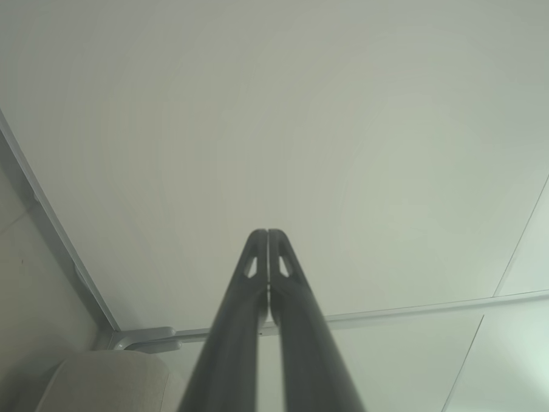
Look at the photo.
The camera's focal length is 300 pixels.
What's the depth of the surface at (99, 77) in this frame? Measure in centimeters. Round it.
Around 52 cm.
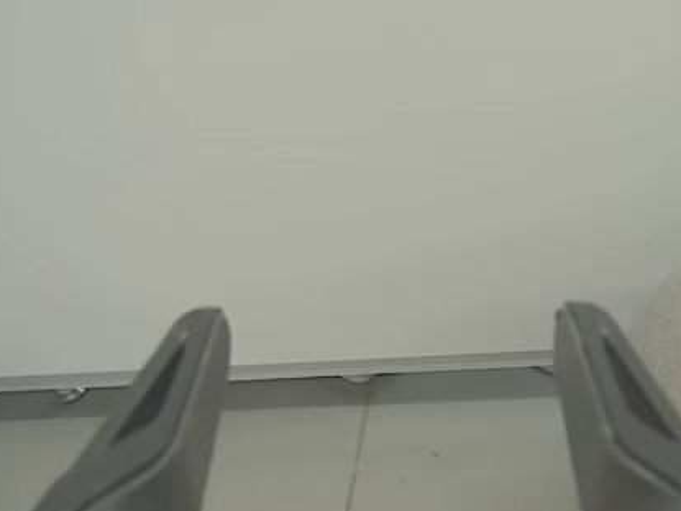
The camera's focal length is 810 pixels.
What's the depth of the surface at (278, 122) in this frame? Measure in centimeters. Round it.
Around 75 cm.
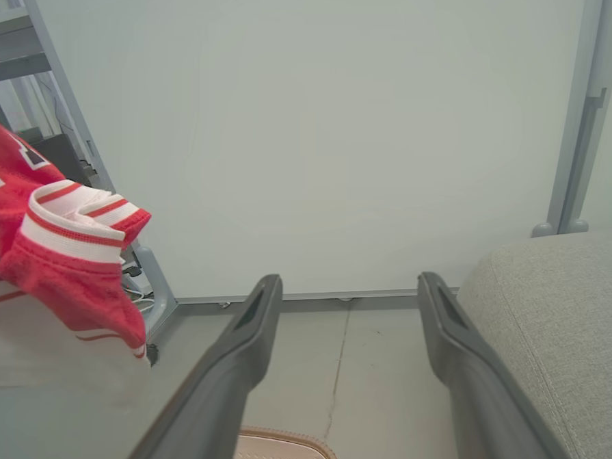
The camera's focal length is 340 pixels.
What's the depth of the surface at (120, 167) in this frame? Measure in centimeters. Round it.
Around 79 cm.
